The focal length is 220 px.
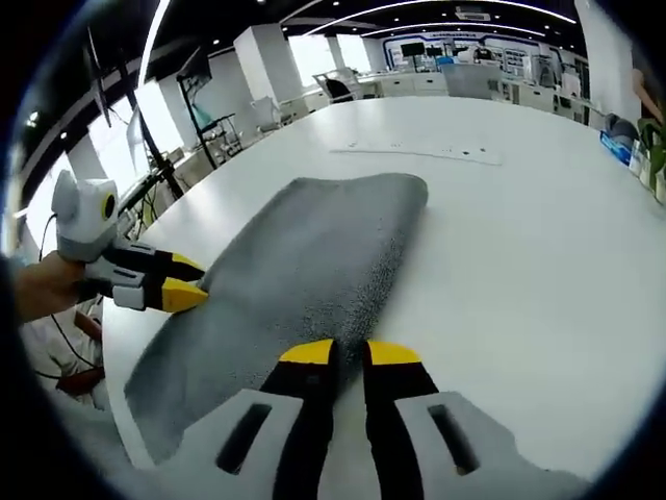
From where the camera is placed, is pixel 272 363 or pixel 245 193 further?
pixel 245 193

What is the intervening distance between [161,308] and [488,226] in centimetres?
30.4

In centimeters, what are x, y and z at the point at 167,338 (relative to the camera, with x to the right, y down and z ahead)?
(-16.7, 8.9, 14.4)

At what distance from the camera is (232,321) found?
0.461ft

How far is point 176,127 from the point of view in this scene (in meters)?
2.959

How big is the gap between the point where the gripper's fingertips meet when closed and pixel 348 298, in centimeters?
2.4

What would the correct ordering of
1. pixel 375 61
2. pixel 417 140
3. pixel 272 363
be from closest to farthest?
pixel 272 363 → pixel 417 140 → pixel 375 61

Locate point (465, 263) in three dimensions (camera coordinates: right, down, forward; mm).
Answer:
(92, 15, 149)

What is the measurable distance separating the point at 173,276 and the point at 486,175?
384 mm

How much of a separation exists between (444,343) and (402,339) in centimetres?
2.7

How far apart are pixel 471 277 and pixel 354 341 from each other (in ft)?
0.312

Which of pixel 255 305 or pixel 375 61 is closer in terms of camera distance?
pixel 255 305

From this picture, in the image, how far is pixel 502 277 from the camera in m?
0.130

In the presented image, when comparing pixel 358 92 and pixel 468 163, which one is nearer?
pixel 468 163

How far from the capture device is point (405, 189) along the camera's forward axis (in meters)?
0.178

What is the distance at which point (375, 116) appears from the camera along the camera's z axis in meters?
0.531

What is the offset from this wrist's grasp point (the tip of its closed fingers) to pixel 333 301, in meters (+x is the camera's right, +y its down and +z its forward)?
(-0.017, -0.020, 0.004)

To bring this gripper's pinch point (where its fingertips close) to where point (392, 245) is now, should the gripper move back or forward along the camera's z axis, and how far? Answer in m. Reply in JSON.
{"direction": "forward", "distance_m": 0.021}

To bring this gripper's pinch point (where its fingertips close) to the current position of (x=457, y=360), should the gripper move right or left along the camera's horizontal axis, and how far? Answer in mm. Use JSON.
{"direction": "right", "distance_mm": 55}

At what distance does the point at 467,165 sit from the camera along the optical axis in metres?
0.246

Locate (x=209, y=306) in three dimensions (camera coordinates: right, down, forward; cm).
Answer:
(-11.4, 5.4, 15.7)

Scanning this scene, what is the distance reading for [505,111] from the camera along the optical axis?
0.418m

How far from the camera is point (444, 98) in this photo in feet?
2.002

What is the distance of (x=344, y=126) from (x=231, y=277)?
19.00 inches

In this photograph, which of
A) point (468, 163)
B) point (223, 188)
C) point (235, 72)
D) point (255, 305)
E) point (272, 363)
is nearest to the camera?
point (272, 363)

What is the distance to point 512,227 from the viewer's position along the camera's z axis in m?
0.157

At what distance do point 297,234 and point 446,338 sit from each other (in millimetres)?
142
